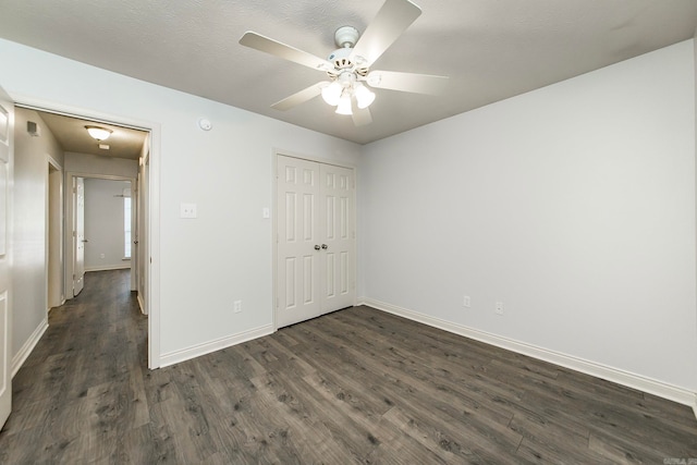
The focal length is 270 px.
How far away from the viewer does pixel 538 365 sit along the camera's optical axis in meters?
2.34

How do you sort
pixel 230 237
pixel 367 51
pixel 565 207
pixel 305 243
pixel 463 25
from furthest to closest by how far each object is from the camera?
pixel 305 243, pixel 230 237, pixel 565 207, pixel 463 25, pixel 367 51

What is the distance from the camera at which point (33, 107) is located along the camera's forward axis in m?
1.88

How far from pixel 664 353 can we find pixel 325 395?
7.82 feet

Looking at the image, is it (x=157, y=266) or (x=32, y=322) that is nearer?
(x=157, y=266)

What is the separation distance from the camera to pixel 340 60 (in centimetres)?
152

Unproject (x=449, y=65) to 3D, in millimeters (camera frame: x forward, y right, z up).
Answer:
(2062, 756, 1251)

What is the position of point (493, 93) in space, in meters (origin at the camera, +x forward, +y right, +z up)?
(2.49, 1.32, 1.26)

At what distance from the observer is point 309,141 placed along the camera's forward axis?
135 inches

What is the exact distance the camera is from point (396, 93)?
8.14 feet

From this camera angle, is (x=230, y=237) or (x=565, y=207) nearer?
(x=565, y=207)

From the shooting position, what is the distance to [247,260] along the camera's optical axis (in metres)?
2.88

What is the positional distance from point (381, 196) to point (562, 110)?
2.10 meters

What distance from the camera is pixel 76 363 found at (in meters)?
2.39

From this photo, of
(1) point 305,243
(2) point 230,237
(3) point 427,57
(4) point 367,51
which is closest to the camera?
(4) point 367,51

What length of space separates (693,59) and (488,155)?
1331 mm

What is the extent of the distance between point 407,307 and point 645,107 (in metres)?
2.78

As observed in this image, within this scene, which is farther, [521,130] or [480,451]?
[521,130]

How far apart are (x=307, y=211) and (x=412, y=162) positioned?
1.45m

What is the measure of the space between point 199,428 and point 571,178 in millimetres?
3238

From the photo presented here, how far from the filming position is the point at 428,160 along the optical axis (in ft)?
10.7

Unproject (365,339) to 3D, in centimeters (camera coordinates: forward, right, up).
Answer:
(289, 18, -112)

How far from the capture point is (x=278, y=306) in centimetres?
315
